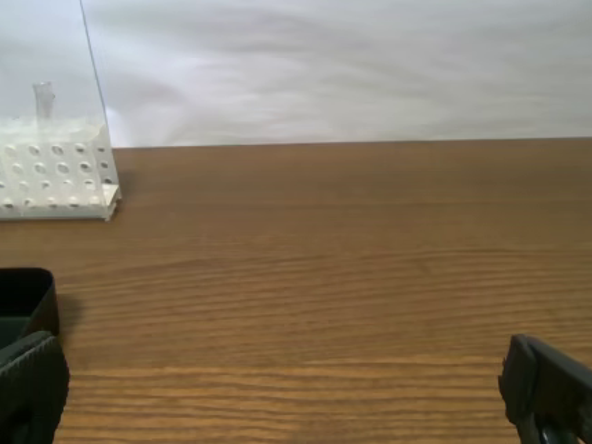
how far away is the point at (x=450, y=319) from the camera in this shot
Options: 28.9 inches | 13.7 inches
13.7 inches
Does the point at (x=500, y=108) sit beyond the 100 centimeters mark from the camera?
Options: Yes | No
No
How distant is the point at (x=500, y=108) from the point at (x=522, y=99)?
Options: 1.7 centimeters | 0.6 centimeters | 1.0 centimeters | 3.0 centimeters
3.0 centimeters
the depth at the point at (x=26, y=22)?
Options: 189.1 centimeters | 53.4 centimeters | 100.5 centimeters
53.4 centimeters
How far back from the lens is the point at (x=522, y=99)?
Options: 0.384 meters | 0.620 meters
0.620 meters
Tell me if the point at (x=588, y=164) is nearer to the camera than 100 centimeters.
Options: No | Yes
Yes
